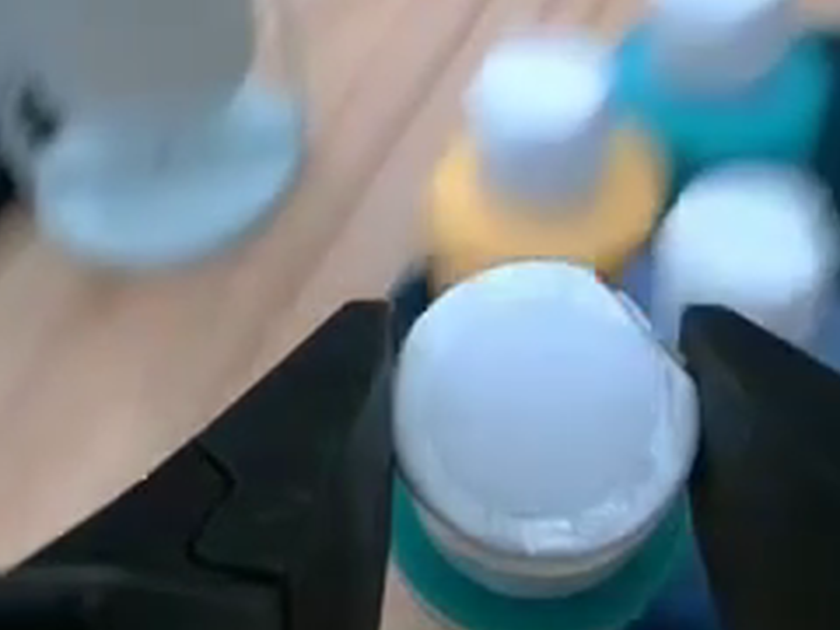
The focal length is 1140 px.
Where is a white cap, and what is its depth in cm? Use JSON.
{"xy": [540, 99], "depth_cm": 22.4}
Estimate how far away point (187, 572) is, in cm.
6.0
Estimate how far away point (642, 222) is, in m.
0.230
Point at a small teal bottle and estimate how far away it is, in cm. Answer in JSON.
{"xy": [719, 64], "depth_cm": 23.4}
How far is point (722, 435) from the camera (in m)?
0.089
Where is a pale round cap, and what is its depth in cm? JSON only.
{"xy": [547, 404], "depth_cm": 9.9}
